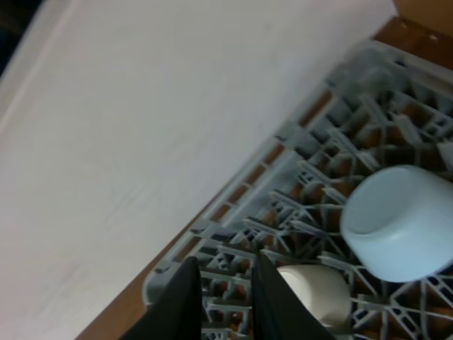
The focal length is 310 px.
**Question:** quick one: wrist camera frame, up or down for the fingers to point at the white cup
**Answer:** down

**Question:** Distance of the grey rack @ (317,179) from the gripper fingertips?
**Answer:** 37.3 cm

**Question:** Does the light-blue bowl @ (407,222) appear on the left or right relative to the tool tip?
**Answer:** right

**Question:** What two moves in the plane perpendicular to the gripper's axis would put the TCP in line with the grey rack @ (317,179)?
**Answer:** 13.8 cm to the right and 12.6 cm down

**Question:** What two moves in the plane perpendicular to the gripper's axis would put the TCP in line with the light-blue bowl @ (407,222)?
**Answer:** 16.8 cm to the right and 8.7 cm down

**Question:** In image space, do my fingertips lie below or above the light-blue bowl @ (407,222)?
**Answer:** below

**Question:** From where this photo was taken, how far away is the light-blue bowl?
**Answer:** 27.4 cm

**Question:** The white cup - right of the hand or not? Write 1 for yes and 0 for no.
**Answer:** 1

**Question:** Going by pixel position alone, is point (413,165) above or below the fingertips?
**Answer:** above

